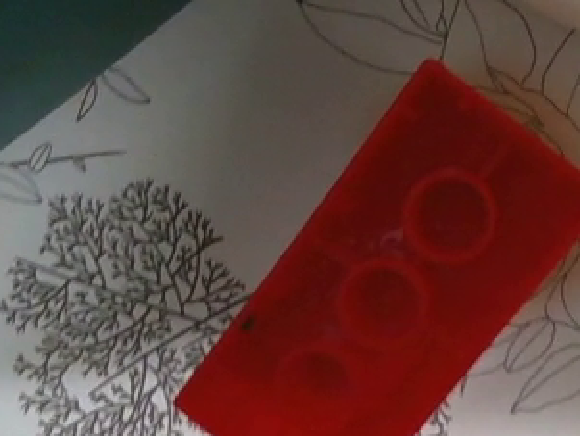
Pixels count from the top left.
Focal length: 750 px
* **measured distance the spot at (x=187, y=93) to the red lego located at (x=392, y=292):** 2.2 inches
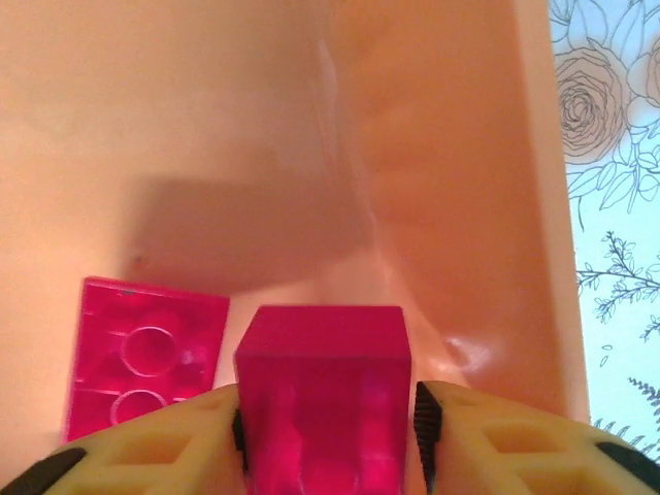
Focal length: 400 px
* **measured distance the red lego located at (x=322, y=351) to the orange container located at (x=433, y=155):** 2.0 inches
